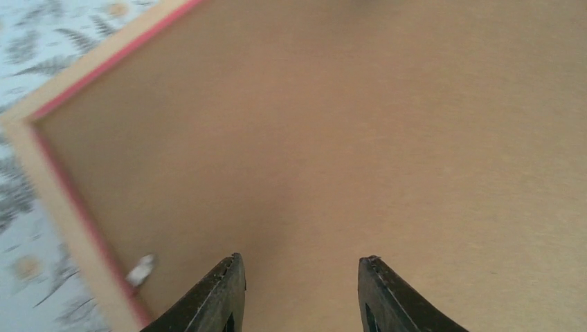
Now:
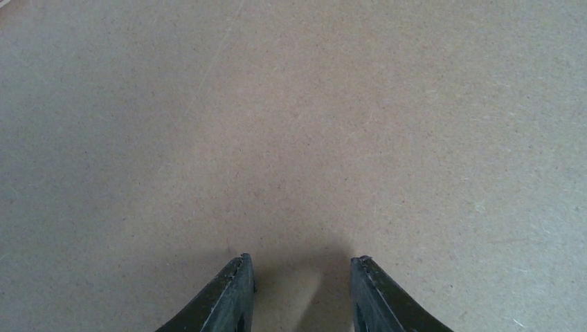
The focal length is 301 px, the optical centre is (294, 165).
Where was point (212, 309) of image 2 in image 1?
on the gripper
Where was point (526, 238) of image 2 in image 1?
[479, 193]
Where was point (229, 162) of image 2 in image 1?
[281, 139]
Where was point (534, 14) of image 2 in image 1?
[488, 46]
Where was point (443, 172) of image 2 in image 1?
[423, 148]
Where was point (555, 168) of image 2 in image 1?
[500, 147]
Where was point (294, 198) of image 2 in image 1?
[324, 163]
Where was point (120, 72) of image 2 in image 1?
[211, 82]
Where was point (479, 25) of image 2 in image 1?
[450, 53]
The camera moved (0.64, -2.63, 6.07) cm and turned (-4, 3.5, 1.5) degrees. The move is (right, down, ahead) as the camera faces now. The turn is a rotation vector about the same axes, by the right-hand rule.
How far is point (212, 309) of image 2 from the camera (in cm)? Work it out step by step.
In image 1: it moves with the camera, so can't triangulate
Estimated depth ≈ 6.1 cm
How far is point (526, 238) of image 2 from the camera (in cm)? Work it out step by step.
In image 1: (479, 193)
Lens distortion: small
With the camera's turn undone = (479, 193) rotated by (4, -3.5, -1.5) degrees = (454, 167)
Shift in x = 454 - 526 = -72 px
Pixels from centre = 454 - 294 = 160 px
Depth = (focal length · move right - pixels from centre · move ahead) / shift = (301 · 0.64 - 160 · 6.07) / (-72) = (192.64 - 971.2) / (-72) = -778.56 / (-72) = 10.8 cm
